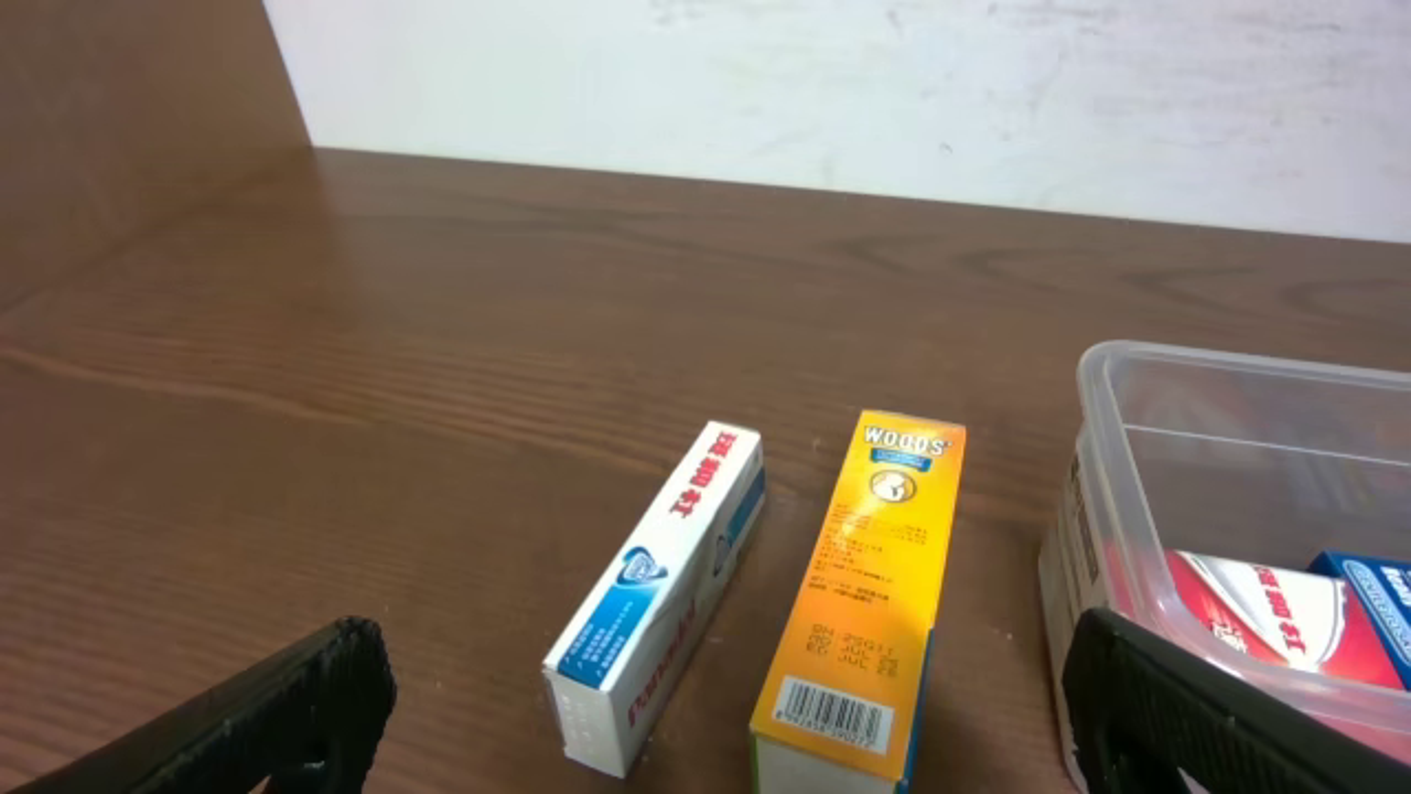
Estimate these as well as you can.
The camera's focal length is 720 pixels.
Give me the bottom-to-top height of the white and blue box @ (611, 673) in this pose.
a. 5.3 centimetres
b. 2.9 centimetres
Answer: a
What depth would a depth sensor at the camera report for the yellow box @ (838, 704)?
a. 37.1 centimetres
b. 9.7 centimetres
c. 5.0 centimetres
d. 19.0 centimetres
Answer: d
